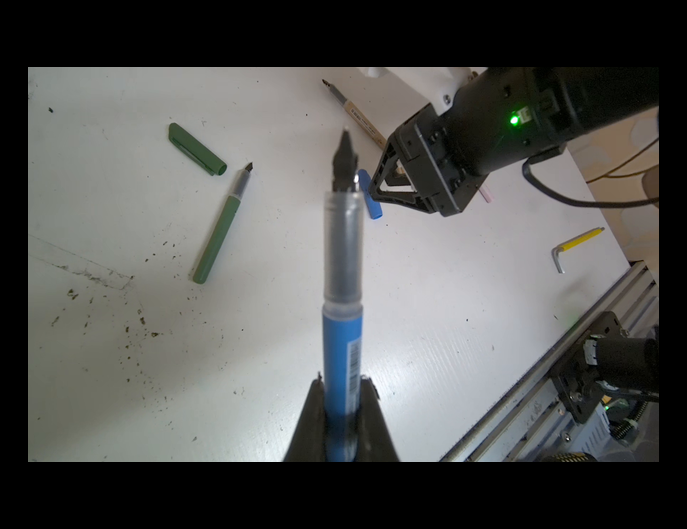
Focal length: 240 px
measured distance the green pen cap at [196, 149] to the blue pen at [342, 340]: 24.0 cm
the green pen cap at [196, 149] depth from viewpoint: 22.0 cm
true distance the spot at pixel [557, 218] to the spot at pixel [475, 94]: 41.7 cm
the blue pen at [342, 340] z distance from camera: 6.5 cm
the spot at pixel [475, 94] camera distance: 13.9 cm
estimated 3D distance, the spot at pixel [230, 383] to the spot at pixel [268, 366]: 3.2 cm
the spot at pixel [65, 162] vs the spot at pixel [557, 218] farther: the spot at pixel [557, 218]
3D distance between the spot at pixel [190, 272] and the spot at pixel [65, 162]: 12.9 cm
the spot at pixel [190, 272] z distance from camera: 20.7 cm
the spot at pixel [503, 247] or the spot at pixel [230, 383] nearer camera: the spot at pixel [230, 383]
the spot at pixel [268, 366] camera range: 21.3 cm
